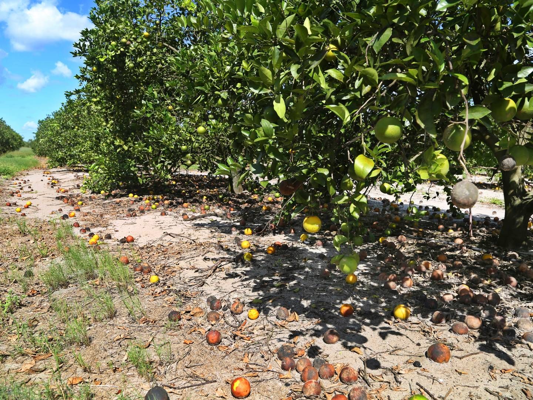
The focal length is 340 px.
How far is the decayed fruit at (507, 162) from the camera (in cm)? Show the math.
Edges: (499, 164), (516, 164)
Real span ≈ 8.5 cm
Span in the image = 516 - 499 = 17 px
Depth = focal length × real span / span in the image = 340 × 8.5 / 17 = 170.0 cm
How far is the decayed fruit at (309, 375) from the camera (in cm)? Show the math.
Edges: (300, 374), (318, 374)
Real span ≈ 13.2 cm
Span in the image = 318 - 300 = 18 px
Depth = focal length × real span / span in the image = 340 × 13.2 / 18 = 249.3 cm
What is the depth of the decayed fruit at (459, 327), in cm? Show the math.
Edges: (451, 328), (468, 328)
Real span ≈ 15.6 cm
Span in the image = 468 - 451 = 17 px
Depth = focal length × real span / span in the image = 340 × 15.6 / 17 = 312.0 cm
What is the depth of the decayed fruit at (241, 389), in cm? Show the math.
Edges: (240, 376), (240, 398)
Real span ≈ 15.4 cm
Span in the image = 398 - 376 = 22 px
Depth = focal length × real span / span in the image = 340 × 15.4 / 22 = 238.0 cm
